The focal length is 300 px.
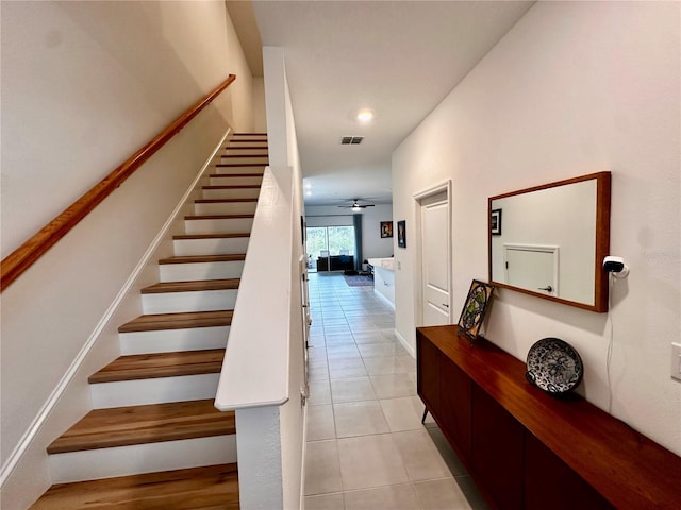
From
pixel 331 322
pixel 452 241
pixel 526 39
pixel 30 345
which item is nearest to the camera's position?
pixel 30 345

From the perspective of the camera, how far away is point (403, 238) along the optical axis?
3.79 metres

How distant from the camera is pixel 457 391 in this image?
1.75 meters

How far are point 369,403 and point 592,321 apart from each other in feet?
6.38

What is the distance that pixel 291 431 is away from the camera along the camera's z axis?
1.24 m

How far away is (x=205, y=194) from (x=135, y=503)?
8.51 ft

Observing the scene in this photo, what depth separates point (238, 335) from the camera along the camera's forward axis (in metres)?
0.98

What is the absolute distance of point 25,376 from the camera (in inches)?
45.8

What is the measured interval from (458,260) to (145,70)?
2.73m

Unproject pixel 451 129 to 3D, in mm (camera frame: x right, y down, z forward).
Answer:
(898, -1018, 2396)

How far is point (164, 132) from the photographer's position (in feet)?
6.89

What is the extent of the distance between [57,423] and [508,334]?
234 centimetres

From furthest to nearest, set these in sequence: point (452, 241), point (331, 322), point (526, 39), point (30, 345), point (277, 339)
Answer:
1. point (331, 322)
2. point (452, 241)
3. point (526, 39)
4. point (30, 345)
5. point (277, 339)

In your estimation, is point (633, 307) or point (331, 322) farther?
point (331, 322)

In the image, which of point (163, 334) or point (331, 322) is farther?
point (331, 322)

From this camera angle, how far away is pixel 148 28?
2.13 meters

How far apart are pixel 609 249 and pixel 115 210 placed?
2447mm

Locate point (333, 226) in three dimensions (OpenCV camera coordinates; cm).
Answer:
(-27, -111, 1166)

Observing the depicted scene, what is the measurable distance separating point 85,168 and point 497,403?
231cm

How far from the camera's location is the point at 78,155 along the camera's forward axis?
1.47 metres

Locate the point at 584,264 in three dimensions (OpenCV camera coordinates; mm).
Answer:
(1009, 37, 1226)

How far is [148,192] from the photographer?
211 cm

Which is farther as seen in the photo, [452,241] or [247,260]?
[452,241]
